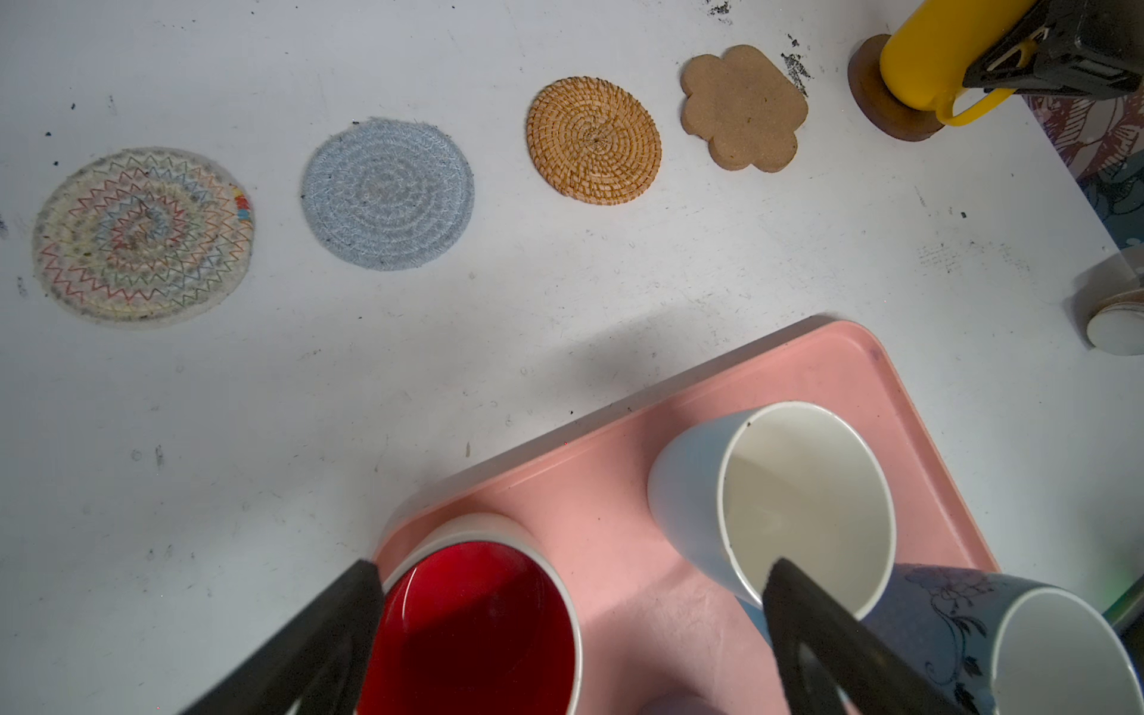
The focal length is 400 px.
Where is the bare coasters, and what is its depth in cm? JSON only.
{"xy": [388, 194], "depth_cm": 26.6}
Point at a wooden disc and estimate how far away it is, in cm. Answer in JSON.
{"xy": [867, 100], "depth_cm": 38.0}
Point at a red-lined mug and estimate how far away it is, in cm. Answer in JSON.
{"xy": [476, 625], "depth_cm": 21.4}
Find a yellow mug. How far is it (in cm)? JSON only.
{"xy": [916, 62], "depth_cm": 35.0}
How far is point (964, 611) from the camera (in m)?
0.180
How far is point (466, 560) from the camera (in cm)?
21.9
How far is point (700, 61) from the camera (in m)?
0.353
